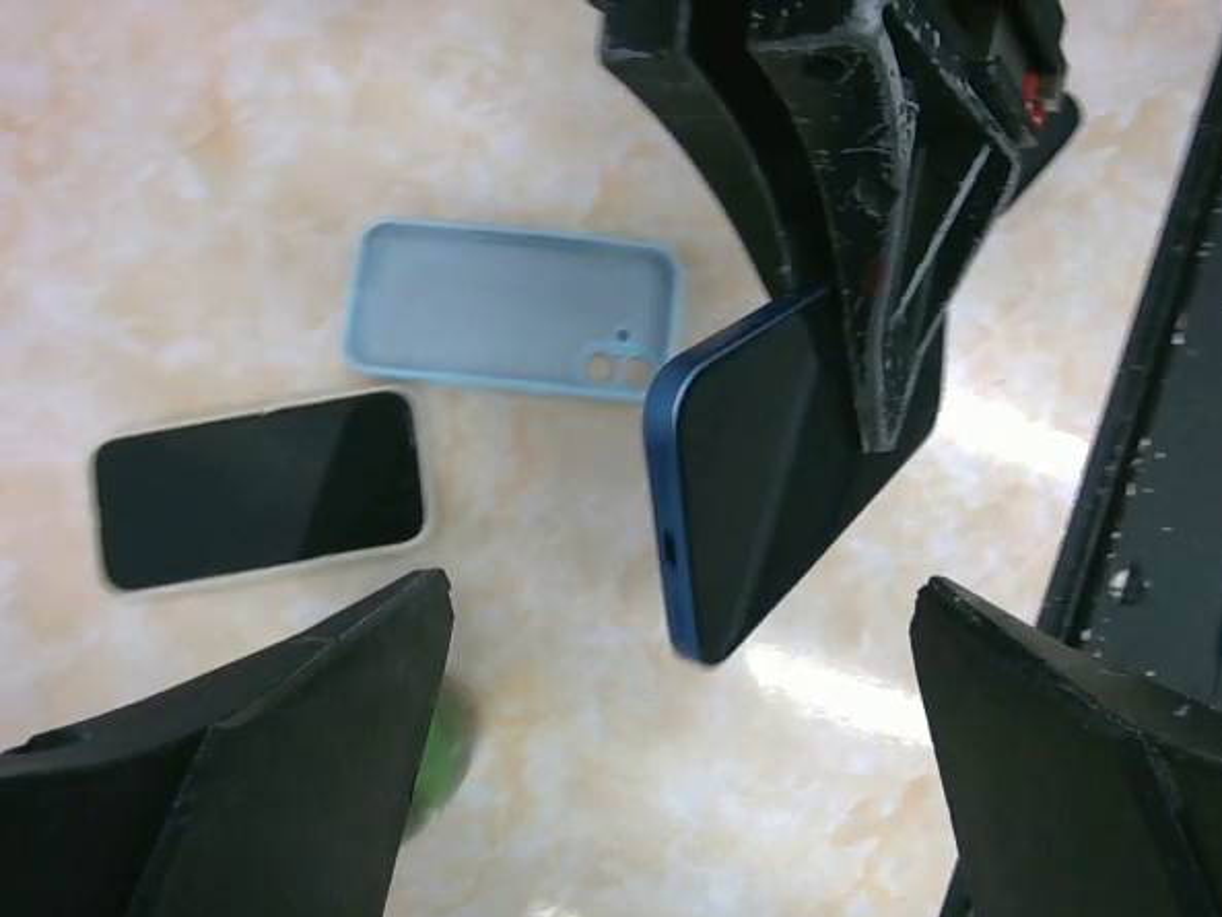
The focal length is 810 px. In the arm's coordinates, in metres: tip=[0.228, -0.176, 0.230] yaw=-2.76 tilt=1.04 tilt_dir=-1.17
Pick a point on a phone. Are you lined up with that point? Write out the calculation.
Phone: at (285, 485)
Going straight down, the gripper lands at: (677, 602)
Error right in the image ≈ -0.181 m
Error up in the image ≈ 0.059 m
Image right, in the arm's axes = (cos(yaw), sin(yaw)) = (cos(-2.76), sin(-2.76)) = (-0.928, -0.372)
Image up, in the arm's axes = (-sin(yaw), cos(yaw)) = (0.372, -0.928)
Move = error right * image right + error up * image up = -0.181 * (-0.928, -0.372) + 0.059 * (0.372, -0.928) = (0.190, 0.013) m
Target = tip + move = (0.228, -0.176) + (0.190, 0.013) = (0.418, -0.163) m
Distance to move = sqrt(0.190^2 + 0.013^2) = 0.190 m
Lined up (within 0.02 m)? 0.190 >= 0.02, so no
